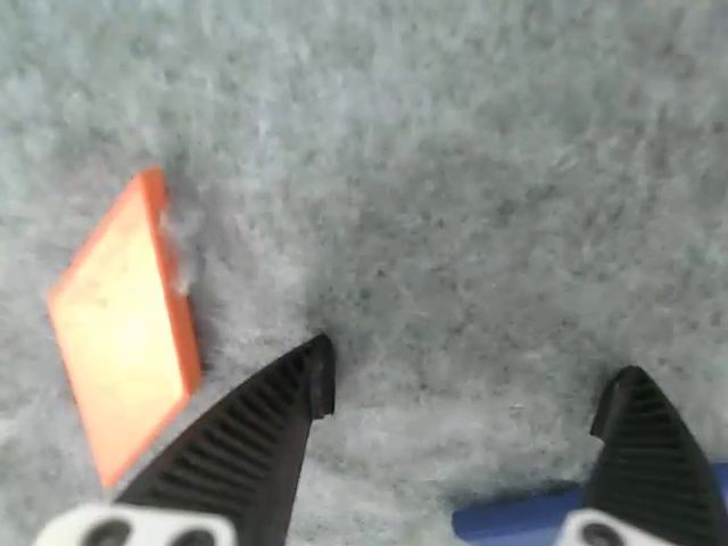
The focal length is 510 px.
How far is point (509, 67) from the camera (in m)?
0.096
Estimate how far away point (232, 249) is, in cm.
10.8
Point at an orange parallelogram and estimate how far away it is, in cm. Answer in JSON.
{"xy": [120, 324], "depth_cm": 10.8}
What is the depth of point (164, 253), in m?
0.104
